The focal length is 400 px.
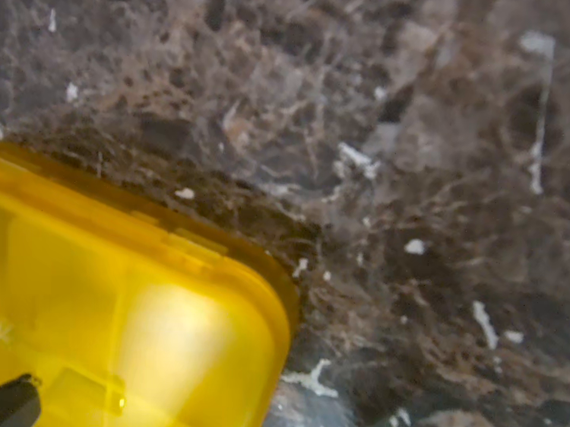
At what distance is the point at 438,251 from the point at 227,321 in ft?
0.14

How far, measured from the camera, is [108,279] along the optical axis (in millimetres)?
79

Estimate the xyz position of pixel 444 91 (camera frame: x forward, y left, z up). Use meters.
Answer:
(0.073, -0.027, 0.019)

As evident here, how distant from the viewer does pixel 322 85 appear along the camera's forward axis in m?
0.08

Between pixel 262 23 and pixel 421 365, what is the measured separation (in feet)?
0.24

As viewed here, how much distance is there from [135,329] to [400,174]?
0.201 ft

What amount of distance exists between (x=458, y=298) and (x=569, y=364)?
0.079 feet

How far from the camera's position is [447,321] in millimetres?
85

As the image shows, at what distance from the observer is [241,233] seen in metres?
0.09

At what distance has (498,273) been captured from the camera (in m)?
0.08

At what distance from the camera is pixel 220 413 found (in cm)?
8.1

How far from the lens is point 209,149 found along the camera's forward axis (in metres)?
0.09

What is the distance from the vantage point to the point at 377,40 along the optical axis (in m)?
0.07

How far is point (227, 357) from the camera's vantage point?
0.252ft

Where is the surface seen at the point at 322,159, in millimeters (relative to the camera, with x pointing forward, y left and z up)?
(82, -7, 10)

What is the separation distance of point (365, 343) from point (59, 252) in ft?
0.23

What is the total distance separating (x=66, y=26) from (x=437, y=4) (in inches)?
2.96

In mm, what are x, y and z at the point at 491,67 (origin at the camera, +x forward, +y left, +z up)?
(70, -34, 22)
